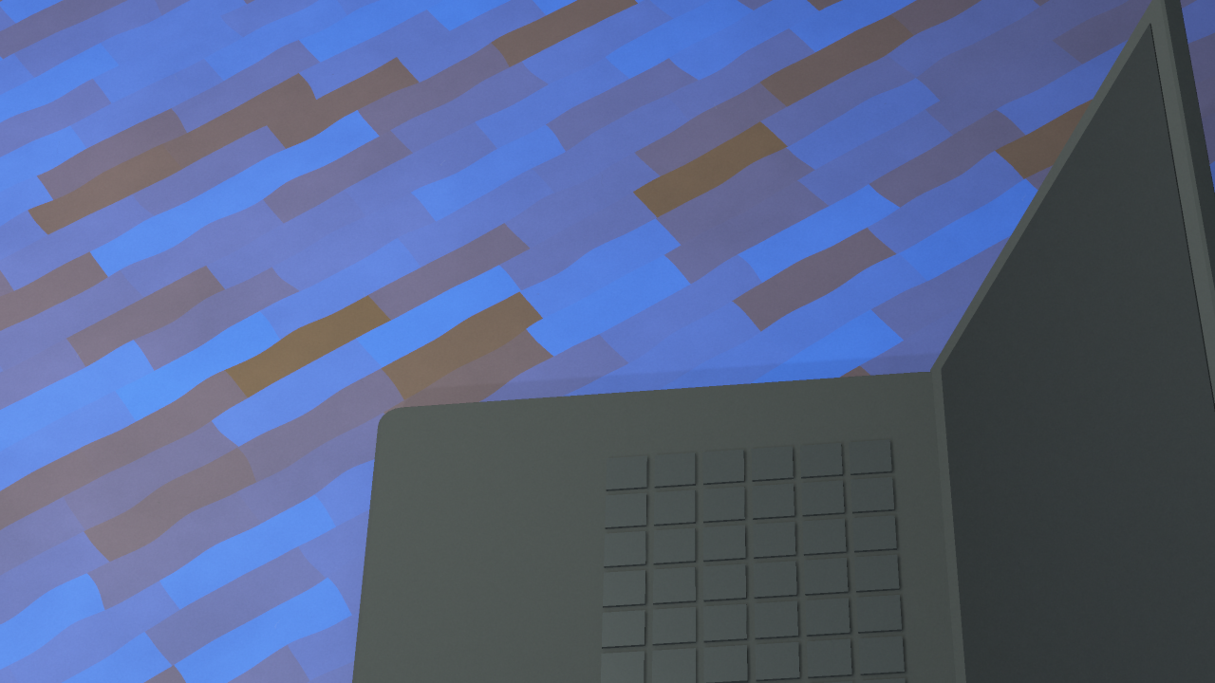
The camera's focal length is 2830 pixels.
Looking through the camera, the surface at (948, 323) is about 1.157 m away.
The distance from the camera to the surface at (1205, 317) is 0.882 m.
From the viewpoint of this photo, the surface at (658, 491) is 1.100 m away.
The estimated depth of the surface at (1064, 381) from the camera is 0.983 m.
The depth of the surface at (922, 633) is 1.038 m.
